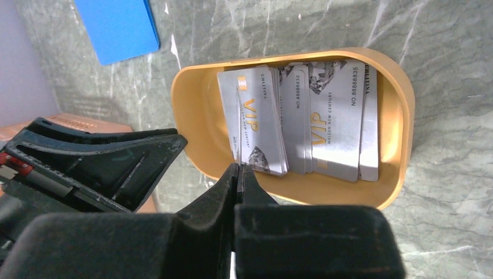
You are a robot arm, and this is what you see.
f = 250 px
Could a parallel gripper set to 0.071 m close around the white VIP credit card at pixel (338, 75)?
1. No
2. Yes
2. Yes
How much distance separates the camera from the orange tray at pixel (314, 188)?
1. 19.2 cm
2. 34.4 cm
1. 19.2 cm
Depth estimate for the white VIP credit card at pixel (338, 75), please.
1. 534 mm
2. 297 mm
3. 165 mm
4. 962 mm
3. 165 mm
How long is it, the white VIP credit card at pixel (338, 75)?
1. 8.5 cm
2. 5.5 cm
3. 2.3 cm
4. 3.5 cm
1. 8.5 cm
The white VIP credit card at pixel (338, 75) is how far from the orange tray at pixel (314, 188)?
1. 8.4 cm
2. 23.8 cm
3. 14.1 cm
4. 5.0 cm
1. 8.4 cm
